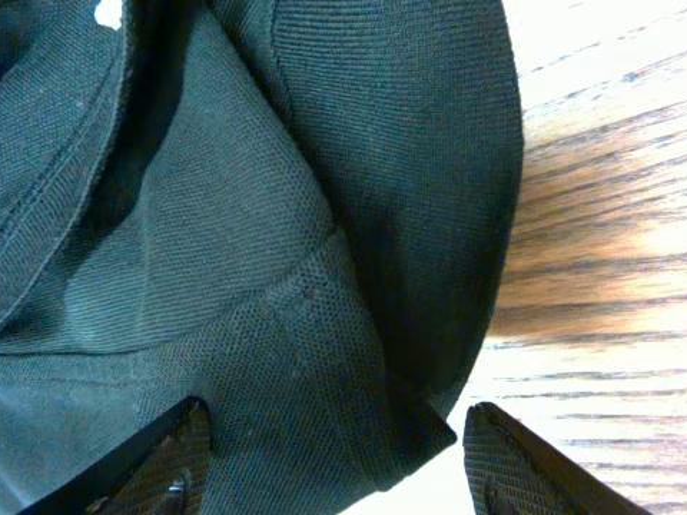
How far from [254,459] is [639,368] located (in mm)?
91

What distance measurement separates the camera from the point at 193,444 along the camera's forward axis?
8.7 centimetres

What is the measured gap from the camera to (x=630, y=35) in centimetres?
9.6

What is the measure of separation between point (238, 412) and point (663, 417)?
99 mm

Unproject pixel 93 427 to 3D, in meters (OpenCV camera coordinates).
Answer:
(-0.061, 0.041, 0.111)

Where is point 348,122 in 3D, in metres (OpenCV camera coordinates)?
(0.001, -0.028, 0.097)

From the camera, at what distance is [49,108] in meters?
0.100

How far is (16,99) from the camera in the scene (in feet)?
0.332

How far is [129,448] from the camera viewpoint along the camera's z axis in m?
0.069

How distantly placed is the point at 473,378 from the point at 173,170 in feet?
0.291

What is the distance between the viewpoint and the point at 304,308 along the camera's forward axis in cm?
8.8

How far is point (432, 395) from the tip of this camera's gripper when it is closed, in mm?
28

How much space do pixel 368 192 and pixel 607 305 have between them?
6.2cm

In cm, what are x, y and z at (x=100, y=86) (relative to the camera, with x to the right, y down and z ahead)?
(-5.2, -3.7, 9.8)

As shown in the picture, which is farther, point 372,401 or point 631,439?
point 631,439

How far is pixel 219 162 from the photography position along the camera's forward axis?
0.094 m

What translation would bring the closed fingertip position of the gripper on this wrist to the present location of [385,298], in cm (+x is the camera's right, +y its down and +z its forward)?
(1.1, -2.5, 0.9)

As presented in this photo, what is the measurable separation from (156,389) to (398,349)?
0.054m

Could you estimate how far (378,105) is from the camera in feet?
0.315

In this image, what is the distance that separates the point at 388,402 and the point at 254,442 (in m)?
0.028

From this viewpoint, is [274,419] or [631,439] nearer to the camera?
[274,419]

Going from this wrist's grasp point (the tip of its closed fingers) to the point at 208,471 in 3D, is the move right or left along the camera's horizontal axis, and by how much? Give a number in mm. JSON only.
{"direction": "left", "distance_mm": 27}

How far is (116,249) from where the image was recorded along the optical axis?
10.4 centimetres

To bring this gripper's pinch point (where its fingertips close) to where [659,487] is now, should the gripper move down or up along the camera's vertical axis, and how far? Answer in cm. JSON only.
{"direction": "down", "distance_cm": 2.2}
